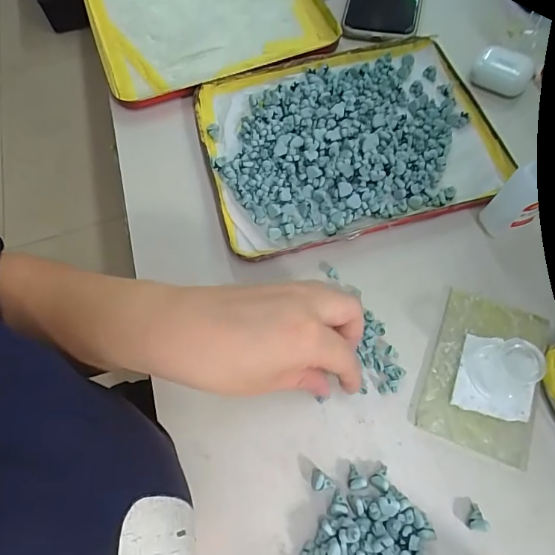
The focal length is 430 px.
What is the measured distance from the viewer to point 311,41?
0.445 meters

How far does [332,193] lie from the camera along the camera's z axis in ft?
1.175

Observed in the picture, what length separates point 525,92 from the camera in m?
0.410

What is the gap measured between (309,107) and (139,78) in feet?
0.663

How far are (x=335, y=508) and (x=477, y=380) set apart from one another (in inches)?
4.92

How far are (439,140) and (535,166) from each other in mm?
98

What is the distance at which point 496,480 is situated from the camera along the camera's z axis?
0.879ft

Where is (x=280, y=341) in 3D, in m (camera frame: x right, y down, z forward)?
(0.002, 0.033, 0.219)

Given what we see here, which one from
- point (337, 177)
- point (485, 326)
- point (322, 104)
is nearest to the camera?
point (485, 326)

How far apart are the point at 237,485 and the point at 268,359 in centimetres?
10.5

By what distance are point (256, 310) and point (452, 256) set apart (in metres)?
0.191

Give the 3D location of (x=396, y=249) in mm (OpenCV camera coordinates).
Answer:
(95, -22, 340)

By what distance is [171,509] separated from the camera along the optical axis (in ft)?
0.700

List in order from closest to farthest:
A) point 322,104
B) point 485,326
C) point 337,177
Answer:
point 485,326, point 337,177, point 322,104

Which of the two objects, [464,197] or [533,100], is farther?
[533,100]

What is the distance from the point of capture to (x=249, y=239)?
1.146 ft

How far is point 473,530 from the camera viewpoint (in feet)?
0.843

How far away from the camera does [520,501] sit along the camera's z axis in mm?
263

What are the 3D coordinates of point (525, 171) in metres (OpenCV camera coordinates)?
(0.175, -0.074, 0.301)

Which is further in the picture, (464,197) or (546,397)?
(464,197)

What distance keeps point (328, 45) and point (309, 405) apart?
0.363 metres

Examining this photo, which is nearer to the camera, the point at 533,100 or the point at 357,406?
the point at 357,406

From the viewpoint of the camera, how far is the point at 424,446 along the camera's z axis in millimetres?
278
